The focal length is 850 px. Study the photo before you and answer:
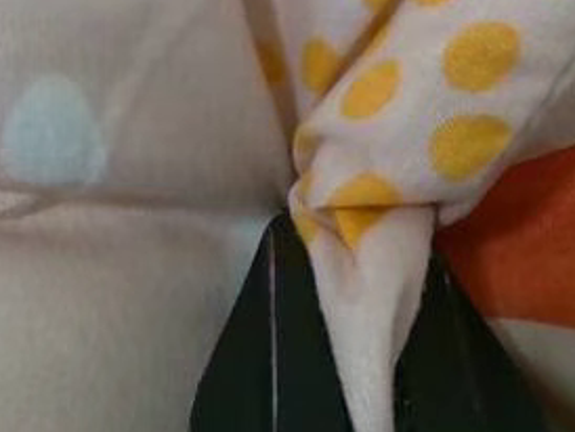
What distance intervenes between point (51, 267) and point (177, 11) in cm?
2.8

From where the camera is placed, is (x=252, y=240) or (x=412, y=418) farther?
(x=252, y=240)

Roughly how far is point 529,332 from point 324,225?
2.6cm

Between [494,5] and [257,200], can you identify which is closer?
[494,5]

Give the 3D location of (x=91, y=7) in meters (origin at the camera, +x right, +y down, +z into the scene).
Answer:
(-0.018, -0.019, 0.077)

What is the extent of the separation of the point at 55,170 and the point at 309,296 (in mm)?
28

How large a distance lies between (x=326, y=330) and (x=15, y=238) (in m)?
0.032

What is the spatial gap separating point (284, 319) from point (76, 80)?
30 mm

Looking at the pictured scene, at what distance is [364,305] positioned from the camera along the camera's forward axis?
0.077 meters

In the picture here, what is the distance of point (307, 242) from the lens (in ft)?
0.266

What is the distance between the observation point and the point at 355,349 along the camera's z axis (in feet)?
0.247

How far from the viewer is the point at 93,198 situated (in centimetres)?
8.7

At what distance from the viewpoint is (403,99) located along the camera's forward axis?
0.246 feet

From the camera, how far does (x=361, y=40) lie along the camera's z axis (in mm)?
79

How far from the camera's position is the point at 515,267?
0.089 metres

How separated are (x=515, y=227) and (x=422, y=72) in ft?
0.075

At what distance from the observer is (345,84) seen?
78 mm

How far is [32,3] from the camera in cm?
7.5

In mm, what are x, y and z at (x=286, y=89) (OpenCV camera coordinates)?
(0, -13, 86)

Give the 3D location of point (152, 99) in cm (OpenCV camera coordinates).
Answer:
(-1.3, -1.2, 8.3)
